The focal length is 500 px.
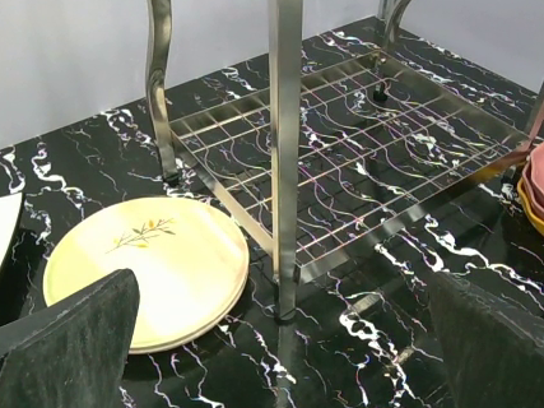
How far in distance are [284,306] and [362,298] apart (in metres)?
0.091

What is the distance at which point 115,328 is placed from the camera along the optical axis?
0.419ft

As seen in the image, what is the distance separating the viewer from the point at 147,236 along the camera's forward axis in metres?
0.569

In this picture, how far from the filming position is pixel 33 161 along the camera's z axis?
69.8 cm

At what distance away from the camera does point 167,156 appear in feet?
2.118

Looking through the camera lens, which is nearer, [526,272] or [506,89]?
[526,272]

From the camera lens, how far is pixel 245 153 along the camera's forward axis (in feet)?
2.326

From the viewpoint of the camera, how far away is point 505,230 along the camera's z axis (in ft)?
1.967

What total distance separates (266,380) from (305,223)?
20.9cm

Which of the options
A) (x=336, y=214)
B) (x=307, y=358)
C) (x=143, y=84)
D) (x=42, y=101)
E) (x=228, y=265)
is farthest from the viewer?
(x=143, y=84)

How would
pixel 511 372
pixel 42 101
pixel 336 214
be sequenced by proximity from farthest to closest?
pixel 42 101
pixel 336 214
pixel 511 372

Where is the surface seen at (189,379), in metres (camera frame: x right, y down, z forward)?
(-0.077, 0.164, 0.464)

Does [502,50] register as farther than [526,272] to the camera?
Yes

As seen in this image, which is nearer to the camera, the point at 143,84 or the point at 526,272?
the point at 526,272

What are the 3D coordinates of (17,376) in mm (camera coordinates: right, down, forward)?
(-42, 29, 83)

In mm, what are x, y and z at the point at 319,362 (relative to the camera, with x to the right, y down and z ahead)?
(46, 153, 474)

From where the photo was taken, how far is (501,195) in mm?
644

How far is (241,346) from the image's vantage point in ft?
1.604

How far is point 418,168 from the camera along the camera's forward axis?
0.685 m

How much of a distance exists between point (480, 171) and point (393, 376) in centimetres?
29.2

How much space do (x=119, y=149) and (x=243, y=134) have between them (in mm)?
179

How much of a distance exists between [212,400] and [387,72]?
582 mm

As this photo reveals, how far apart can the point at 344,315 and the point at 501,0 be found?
658 millimetres
